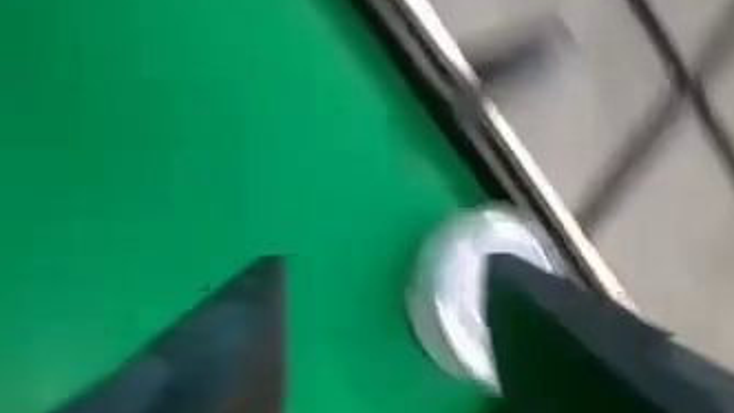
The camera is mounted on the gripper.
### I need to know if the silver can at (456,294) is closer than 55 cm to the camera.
yep

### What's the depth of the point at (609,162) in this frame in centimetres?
The camera is 160.4 cm from the point at (609,162).

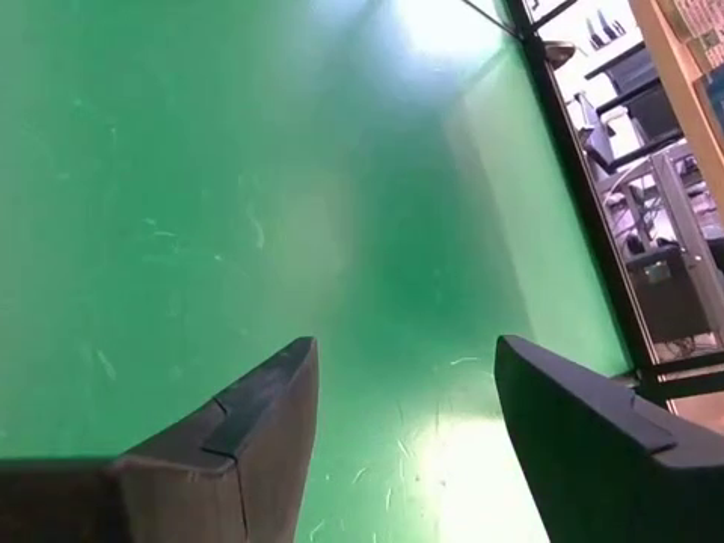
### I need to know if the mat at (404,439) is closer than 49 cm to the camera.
yep

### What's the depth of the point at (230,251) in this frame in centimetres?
The camera is 20.3 cm from the point at (230,251).

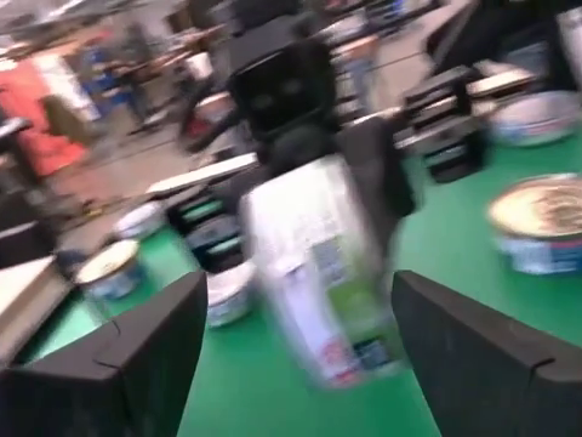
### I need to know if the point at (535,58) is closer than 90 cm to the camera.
yep

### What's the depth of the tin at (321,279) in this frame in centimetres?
The camera is 11.7 cm from the tin at (321,279).

